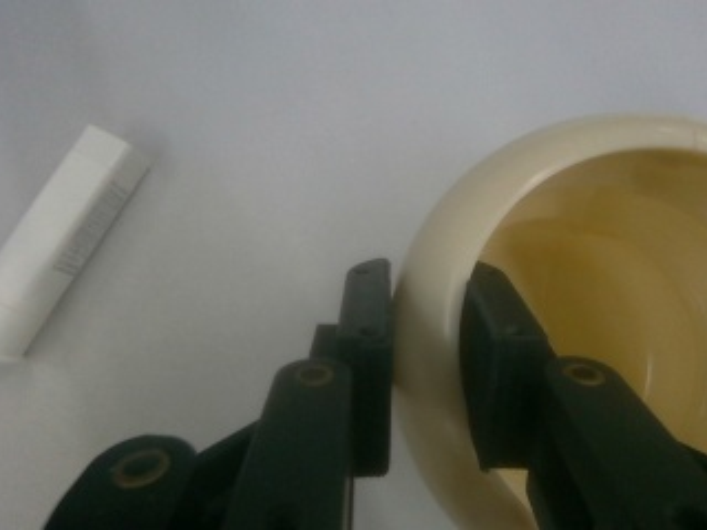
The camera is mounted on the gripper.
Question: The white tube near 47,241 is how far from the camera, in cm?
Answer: ~17.5 cm

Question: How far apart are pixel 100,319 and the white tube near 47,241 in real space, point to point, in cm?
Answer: ~3.6 cm

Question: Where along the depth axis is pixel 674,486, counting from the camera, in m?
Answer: ~0.046 m

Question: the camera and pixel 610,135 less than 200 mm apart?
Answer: Yes

